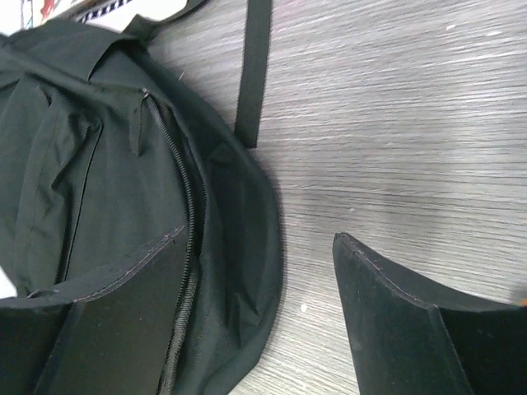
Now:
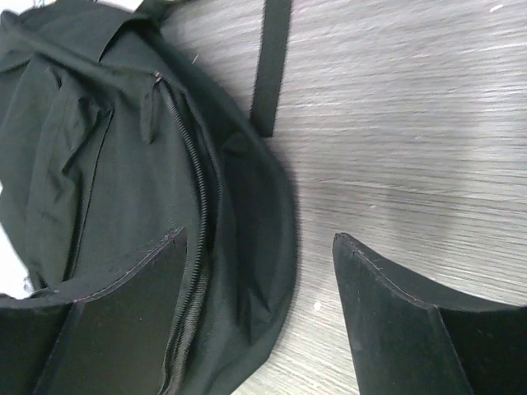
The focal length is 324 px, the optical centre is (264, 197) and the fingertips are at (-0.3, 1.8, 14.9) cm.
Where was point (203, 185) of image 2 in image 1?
[190, 193]
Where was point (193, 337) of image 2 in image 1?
[183, 341]
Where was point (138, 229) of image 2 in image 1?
[128, 238]
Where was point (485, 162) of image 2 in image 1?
[450, 164]
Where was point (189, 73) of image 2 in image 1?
[176, 89]
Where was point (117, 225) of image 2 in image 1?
[107, 236]
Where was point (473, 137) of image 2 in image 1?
[438, 141]
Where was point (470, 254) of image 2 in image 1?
[441, 250]
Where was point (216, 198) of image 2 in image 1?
[203, 205]
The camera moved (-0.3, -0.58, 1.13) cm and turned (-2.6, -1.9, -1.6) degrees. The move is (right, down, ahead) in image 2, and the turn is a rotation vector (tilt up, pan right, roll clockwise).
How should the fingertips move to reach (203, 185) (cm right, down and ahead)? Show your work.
In image 1: (190, 193)
Lens distortion: small
Corrected for the turn = (190, 193) rotated by (2.6, 1.9, 1.6) degrees = (201, 176)
Shift in y = 176 - 185 = -9 px, too small to triangulate
Depth by eye ≈ 19.3 cm
Right of the camera = (x - centre x) * depth / focal length = (203 - 264) * 19.3 / 324 = -3.6 cm
Down from the camera = (y - centre y) * depth / focal length = (185 - 197) * 19.3 / 324 = -0.7 cm
Offset = (right, down, depth) - fingertips = (-3.6, -0.7, 19.3) - (-0.3, 1.8, 14.9) = (-3.3, -2.5, 4.4) cm
Would closing now pinch that exact spot? no
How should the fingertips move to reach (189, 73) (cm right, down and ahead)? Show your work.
In image 1: (176, 89)
Lens distortion: small
Corrected for the turn = (176, 89) rotated by (2.6, 1.9, 1.6) degrees = (189, 71)
Shift in y = 71 - 73 = -2 px, too small to triangulate
Depth by eye ≈ 25.0 cm
Right of the camera = (x - centre x) * depth / focal length = (189 - 264) * 25.0 / 324 = -5.8 cm
Down from the camera = (y - centre y) * depth / focal length = (73 - 197) * 25.0 / 324 = -9.6 cm
Offset = (right, down, depth) - fingertips = (-5.8, -9.6, 25.0) - (-0.3, 1.8, 14.9) = (-5.5, -11.4, 10.1) cm
Would closing now pinch that exact spot? no
